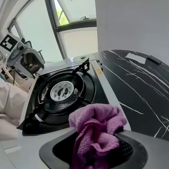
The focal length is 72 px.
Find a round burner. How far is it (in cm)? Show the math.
Location: (62, 90)
Opposite edges: (50, 97), (73, 85)
Apparent size = √((73 − 50)² + (97 − 85)²) = 26 px
Physical size ≈ 7.0 cm
Depth = focal length × physical size ÷ apparent size = 72 × 7.0 ÷ 26 = 19.4 cm
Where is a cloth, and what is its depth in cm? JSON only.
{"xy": [94, 125], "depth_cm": 8.4}
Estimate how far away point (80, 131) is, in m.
0.084
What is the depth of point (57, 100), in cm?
16.3
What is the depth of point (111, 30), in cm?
56.5
